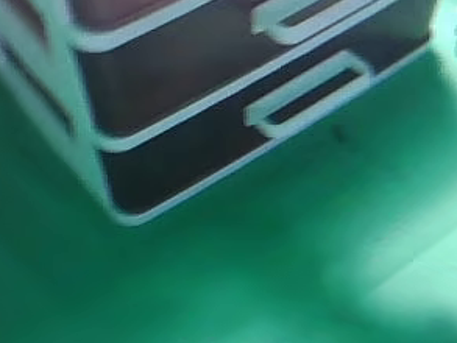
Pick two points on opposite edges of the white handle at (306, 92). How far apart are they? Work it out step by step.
Actual size ~ 3.5 cm
Opposite edges: (298, 77), (321, 117)
Size in the image = sqrt((321 - 298)**2 + (117 - 77)**2) = 46 px
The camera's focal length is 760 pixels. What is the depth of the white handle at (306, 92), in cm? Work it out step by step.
Depth = focal length * actual size / size in the image = 760 * 3.5 / 46 = 57.8 cm
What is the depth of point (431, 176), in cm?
60.4
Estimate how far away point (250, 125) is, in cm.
57.4
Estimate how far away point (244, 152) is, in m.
0.594
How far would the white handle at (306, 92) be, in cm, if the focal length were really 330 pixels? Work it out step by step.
Depth = focal length * actual size / size in the image = 330 * 3.5 / 46 = 25.1 cm
